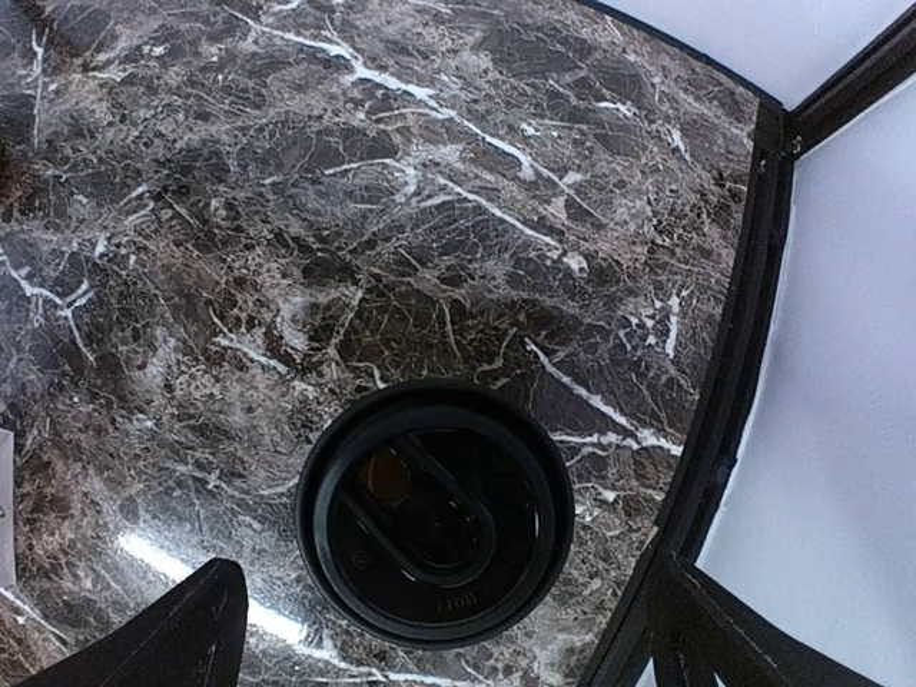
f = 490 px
- So if I just push forward from here, do I pass within 3.9 centimeters of the takeout coffee at x=437, y=523? (Y/N)
- Y.
- In the approach direction, what's the distance between the fingertips and the takeout coffee at x=437, y=523 (centimetres)?
- 3.8 centimeters.
